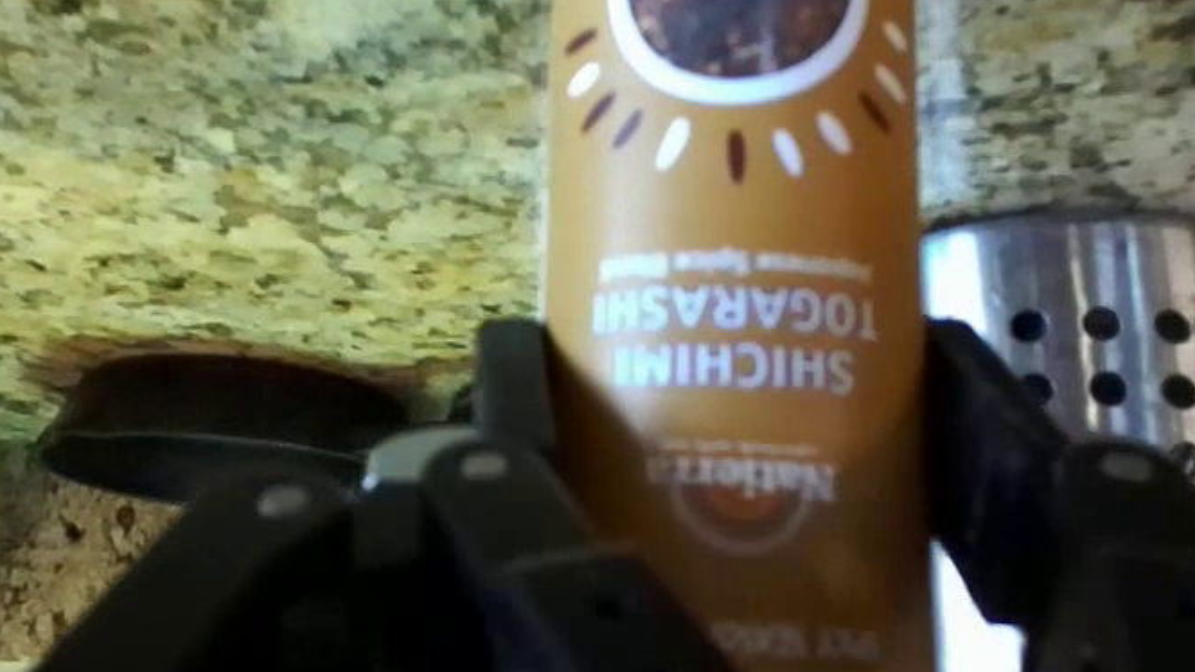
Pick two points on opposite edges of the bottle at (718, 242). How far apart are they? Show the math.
Physical size ~ 4.5 cm
Edges: (543, 249), (920, 234)
Size in the image = sqrt((920 - 543)**2 + (249 - 234)**2) = 377 px
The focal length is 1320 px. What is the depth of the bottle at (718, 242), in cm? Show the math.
Distance from the camera = focal length * physical size / size in the image = 1320 * 4.5 / 377 = 15.8 cm
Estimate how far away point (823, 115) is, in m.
0.152
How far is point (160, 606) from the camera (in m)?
0.102
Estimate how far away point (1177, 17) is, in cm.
23.6
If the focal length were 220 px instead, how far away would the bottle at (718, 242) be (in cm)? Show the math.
Distance from the camera = focal length * physical size / size in the image = 220 * 4.5 / 377 = 2.6 cm
